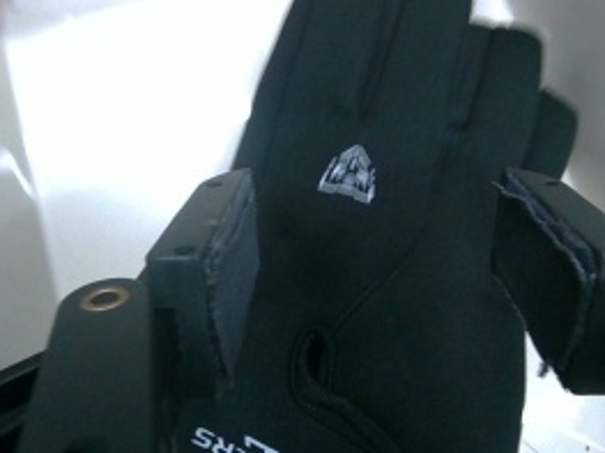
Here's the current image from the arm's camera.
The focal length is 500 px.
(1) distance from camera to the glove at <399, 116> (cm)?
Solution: 14.2
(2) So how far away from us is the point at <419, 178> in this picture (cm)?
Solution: 13.8
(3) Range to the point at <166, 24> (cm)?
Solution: 17.6
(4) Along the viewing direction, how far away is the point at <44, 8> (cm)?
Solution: 17.2
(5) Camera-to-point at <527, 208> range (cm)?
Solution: 8.9
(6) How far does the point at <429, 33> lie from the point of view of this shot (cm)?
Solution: 14.7
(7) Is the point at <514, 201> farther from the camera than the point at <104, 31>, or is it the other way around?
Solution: point at <104, 31>
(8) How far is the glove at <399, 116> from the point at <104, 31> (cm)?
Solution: 10.5
